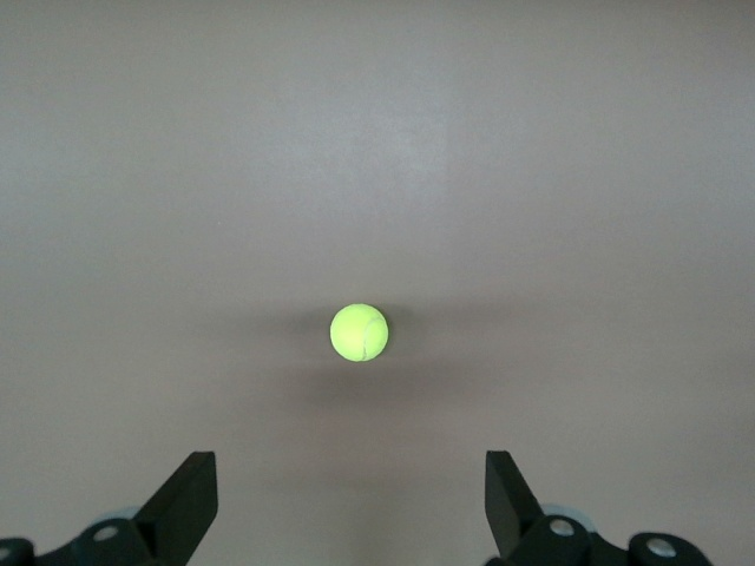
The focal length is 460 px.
jaw tip to the yellow-green tennis ball at (358,327) distance = 0.315m.
